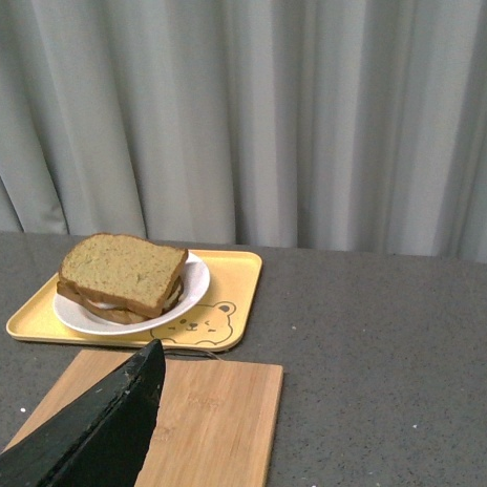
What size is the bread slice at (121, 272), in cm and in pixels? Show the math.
Real size ≈ 14.3 cm
Opposite edges: (62, 261), (176, 284)
Size in pixels = √((176 - 62)² + (284 - 261)²) = 116 px
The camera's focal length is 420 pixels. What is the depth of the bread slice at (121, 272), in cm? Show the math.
Depth = focal length × real size / size in pixels = 420 × 14.3 / 116 = 51.8 cm
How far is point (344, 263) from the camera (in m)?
0.70
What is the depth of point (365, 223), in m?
0.73
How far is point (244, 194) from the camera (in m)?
0.72
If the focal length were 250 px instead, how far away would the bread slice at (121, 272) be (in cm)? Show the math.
Depth = focal length × real size / size in pixels = 250 × 14.3 / 116 = 30.8 cm
